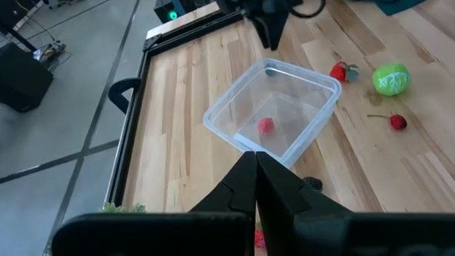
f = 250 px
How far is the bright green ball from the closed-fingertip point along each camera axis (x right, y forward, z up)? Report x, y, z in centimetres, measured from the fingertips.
[21.6, 24.8, 8.8]
